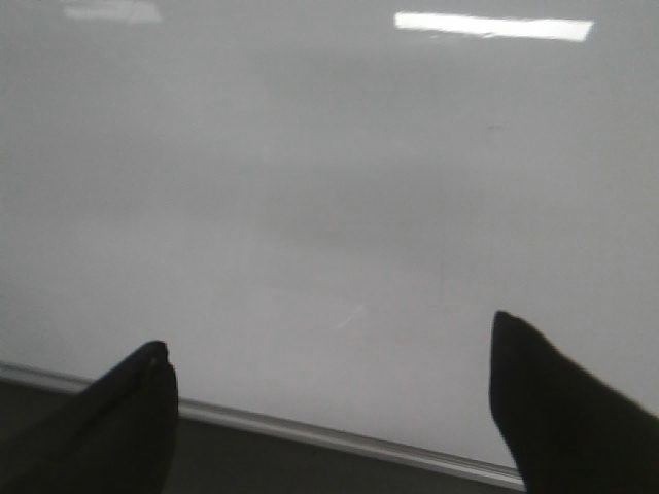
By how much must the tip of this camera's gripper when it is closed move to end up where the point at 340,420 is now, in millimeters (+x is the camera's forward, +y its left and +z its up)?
(260, -7, -105)

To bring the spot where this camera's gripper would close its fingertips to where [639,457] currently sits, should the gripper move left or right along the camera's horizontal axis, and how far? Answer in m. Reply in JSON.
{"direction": "right", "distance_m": 0.038}

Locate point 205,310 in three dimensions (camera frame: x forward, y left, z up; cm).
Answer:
(37.7, 9.0, -5.6)

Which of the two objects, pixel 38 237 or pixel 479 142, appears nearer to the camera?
pixel 479 142

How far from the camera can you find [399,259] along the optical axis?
324 mm

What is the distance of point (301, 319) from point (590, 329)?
0.184m

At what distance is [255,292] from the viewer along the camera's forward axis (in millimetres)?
362

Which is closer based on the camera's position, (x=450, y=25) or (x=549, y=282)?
(x=450, y=25)

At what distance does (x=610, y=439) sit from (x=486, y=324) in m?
0.258

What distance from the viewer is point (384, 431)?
36.8 cm

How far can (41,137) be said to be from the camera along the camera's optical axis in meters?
0.372

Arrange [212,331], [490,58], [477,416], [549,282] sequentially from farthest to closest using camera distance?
1. [212,331]
2. [477,416]
3. [549,282]
4. [490,58]

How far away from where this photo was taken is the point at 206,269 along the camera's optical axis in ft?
1.196

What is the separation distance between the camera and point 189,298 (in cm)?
37.7

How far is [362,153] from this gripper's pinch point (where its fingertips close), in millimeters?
213

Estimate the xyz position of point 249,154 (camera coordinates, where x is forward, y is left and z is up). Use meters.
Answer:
(0.332, 0.050, 0.053)

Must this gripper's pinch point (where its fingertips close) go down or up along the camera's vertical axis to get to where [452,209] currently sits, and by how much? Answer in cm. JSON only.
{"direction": "up", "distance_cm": 4.8}

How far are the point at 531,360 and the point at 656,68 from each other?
0.244 meters

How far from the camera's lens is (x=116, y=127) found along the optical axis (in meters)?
0.354

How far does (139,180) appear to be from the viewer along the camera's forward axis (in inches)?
14.16

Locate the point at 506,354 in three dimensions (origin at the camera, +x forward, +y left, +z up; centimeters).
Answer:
(10.7, -3.8, -2.5)

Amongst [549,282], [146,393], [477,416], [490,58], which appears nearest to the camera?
[146,393]

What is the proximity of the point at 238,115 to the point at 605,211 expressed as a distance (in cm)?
22.8

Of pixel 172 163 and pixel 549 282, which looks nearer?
pixel 549 282

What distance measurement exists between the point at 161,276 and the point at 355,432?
183 mm

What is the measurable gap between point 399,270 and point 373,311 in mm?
35

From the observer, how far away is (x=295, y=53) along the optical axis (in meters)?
0.307
